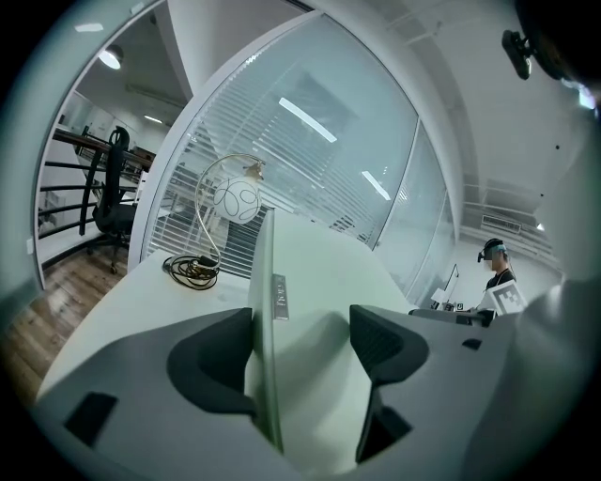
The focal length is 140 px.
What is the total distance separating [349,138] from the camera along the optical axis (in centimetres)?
56.1

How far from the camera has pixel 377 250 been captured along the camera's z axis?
82.9cm

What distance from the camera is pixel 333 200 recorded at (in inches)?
24.35

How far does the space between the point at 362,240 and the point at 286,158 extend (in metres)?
0.58

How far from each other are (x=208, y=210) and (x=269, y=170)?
255 mm

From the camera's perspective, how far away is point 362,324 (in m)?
0.07

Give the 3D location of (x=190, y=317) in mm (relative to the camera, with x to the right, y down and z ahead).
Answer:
(-233, 160, 232)

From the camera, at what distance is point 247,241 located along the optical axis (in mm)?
507

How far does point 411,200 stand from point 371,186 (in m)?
0.50

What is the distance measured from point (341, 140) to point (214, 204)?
0.58 metres

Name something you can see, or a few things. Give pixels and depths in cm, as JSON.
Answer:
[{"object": "board", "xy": [314, 272], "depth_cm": 10.8}]

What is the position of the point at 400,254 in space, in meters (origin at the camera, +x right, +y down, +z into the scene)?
(0.789, 0.105, 0.991)

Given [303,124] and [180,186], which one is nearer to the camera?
[180,186]

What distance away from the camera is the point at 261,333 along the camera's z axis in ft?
0.22

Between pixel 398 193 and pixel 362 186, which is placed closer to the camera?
pixel 362 186

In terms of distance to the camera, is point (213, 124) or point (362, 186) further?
point (362, 186)

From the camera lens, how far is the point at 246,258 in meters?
0.52

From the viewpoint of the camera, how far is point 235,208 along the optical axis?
317 mm
